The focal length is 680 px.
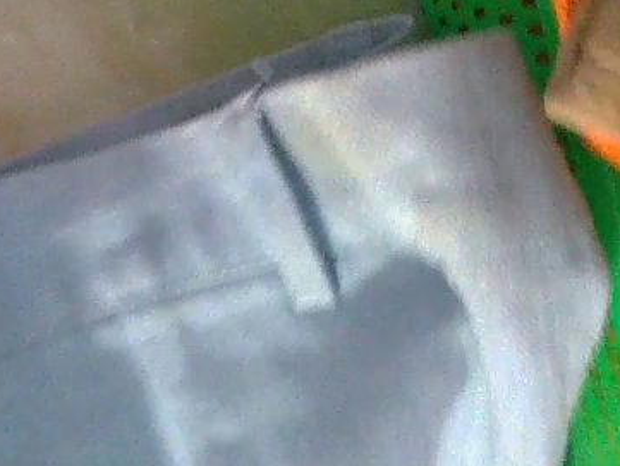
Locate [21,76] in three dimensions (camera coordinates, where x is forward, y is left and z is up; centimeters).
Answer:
(18.1, 7.7, 4.1)

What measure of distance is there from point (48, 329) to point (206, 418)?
49 mm

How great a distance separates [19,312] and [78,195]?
0.105 feet

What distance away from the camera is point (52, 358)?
0.551 ft

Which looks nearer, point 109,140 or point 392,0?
point 109,140

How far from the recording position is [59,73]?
0.607 feet

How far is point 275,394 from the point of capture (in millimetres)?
185

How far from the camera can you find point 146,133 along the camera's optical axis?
0.195 meters

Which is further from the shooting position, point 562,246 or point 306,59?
point 306,59

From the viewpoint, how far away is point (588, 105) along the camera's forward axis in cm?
10.9

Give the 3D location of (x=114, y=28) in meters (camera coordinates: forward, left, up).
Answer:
(0.190, 0.054, 0.057)

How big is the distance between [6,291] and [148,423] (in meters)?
0.050

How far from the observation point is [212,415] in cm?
18.5

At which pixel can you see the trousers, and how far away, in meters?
(200,365), 0.182 meters

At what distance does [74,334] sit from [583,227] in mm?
124

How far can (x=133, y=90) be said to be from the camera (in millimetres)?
194

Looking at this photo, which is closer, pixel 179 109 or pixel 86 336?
pixel 86 336

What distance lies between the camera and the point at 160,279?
17.4cm
